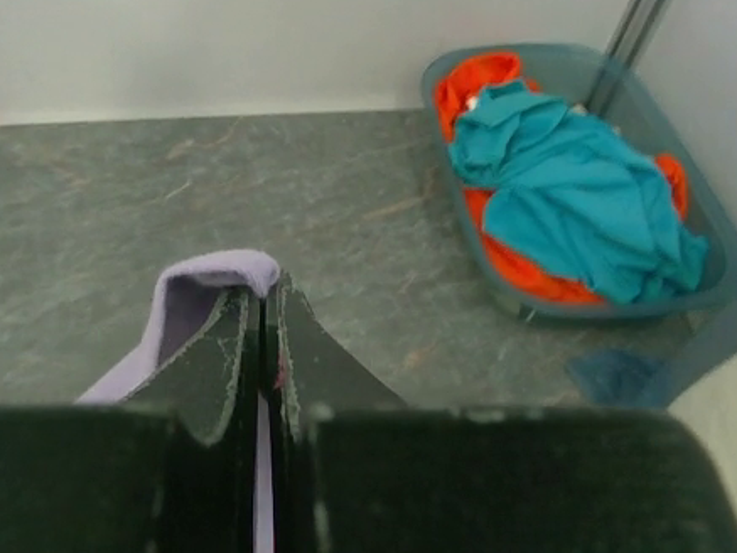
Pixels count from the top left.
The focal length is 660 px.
How long is the cloth located at (582, 203), as best you can tell? Tell me briefly.
From one end to the other, the cloth located at (582, 203) is roughly 11 inches.
Depth estimate for the cloth located at (582, 203), please. Tell me briefly.
The cloth located at (582, 203) is at a depth of 24 inches.
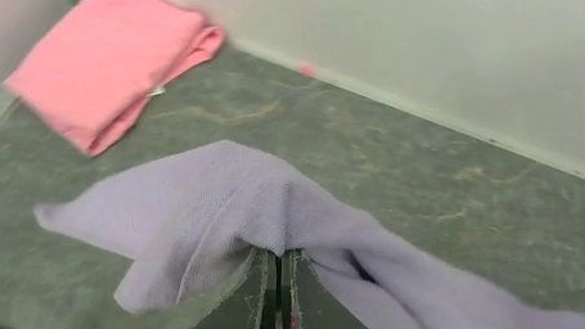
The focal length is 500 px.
Depth estimate for the cloth located at (93, 72), please. Tell me briefly.
The cloth located at (93, 72) is at a depth of 28 inches.
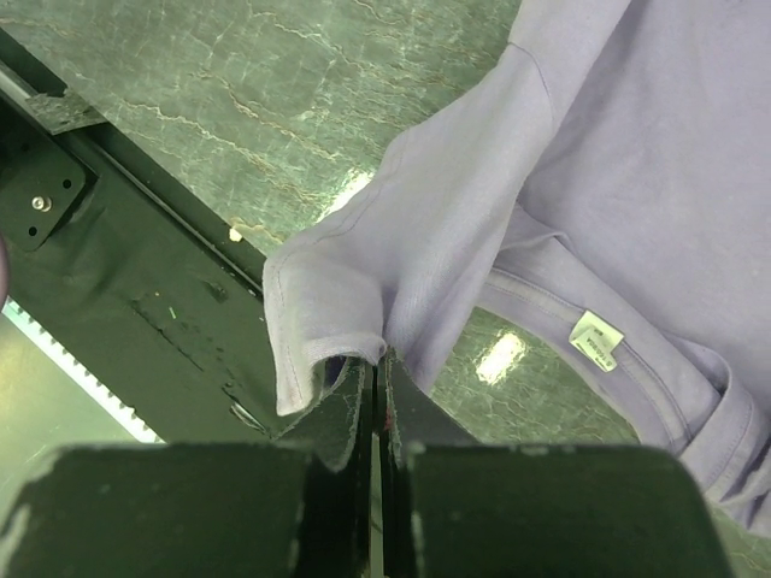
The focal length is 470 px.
Depth estimate for the cloth located at (593, 180), please. Tell me briefly.
The cloth located at (593, 180) is at a depth of 11 inches.
